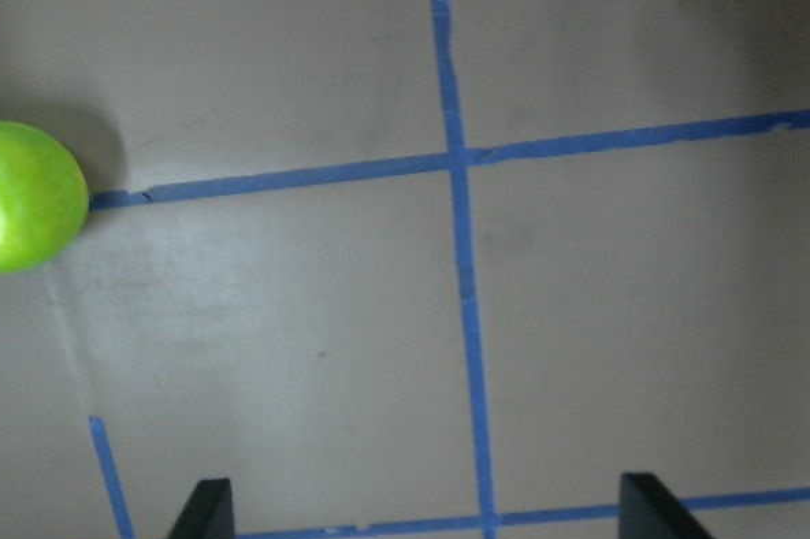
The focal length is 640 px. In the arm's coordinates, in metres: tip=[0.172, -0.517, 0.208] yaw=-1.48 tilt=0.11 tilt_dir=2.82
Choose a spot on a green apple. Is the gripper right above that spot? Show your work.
Green apple: at (11, 196)
Where the gripper would land: (411, 281)
Gap right in the image ~ -0.194 m
Gap up in the image ~ 0.062 m
Image right, in the arm's axes = (cos(yaw), sin(yaw)) = (cos(-1.48), sin(-1.48)) = (0.091, -0.996)
Image up, in the arm's axes = (-sin(yaw), cos(yaw)) = (0.996, 0.091)
Move = gap right * image right + gap up * image up = -0.194 * (0.091, -0.996) + 0.062 * (0.996, 0.091) = (0.044, 0.199) m
Target = tip + move = (0.172, -0.517) + (0.044, 0.199) = (0.216, -0.318) m
Length of the move = sqrt(0.044**2 + 0.199**2) = 0.204 m
Lined up (within 0.02 m)? 0.204 >= 0.02, so no
